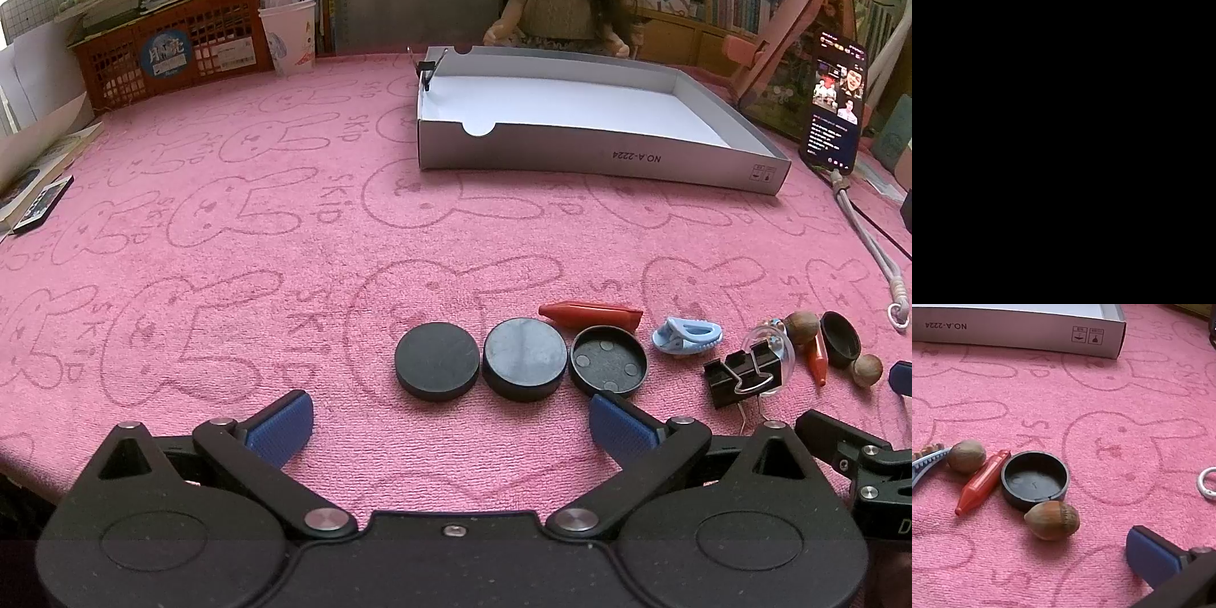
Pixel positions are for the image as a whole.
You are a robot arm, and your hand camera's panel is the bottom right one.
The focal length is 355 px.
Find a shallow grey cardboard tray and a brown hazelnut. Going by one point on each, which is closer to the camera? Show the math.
Shallow grey cardboard tray: pixel (970, 329), depth ≈ 29.0 cm
Brown hazelnut: pixel (1053, 519), depth ≈ 14.9 cm
Depths: 14.9 < 29.0
Answer: brown hazelnut
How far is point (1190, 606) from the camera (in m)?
0.065
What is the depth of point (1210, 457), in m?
0.205
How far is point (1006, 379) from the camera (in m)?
0.262
